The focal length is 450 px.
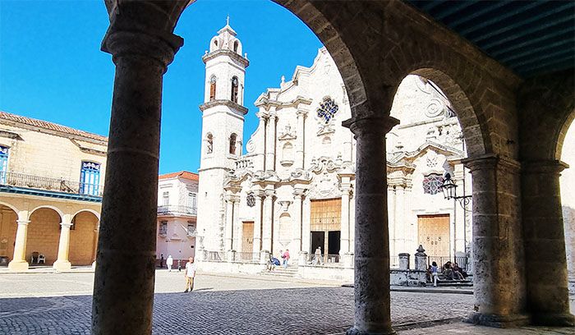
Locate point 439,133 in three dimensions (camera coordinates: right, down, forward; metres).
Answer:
(7.04, -1.58, 20.94)

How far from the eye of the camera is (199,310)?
912 cm

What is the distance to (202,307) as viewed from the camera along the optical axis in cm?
968

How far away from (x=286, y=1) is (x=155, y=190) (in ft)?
9.86

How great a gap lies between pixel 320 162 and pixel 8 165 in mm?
16123

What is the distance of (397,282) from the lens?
16.3 m

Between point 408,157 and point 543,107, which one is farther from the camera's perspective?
point 408,157

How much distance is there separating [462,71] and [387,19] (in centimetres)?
184

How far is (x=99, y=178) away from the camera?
2653 centimetres

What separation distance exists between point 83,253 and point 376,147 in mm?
26179

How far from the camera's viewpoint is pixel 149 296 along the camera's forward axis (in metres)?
3.27

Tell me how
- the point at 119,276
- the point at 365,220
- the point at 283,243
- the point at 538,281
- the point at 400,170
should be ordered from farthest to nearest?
the point at 283,243, the point at 400,170, the point at 538,281, the point at 365,220, the point at 119,276

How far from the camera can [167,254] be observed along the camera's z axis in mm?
34812

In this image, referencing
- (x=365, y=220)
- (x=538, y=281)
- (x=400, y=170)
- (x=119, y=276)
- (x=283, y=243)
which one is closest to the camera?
(x=119, y=276)

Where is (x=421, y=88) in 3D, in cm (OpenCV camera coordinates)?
(663, -392, 2238)

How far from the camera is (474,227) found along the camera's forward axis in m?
7.36

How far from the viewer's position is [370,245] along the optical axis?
5266mm

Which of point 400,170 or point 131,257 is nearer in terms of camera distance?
point 131,257

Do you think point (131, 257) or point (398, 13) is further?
point (398, 13)

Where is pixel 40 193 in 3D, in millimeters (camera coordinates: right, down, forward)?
(-12397, 1299, 22750)

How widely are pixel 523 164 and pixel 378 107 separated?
153 inches

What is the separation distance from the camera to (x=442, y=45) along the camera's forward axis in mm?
6672

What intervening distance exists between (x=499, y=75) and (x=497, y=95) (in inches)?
14.0
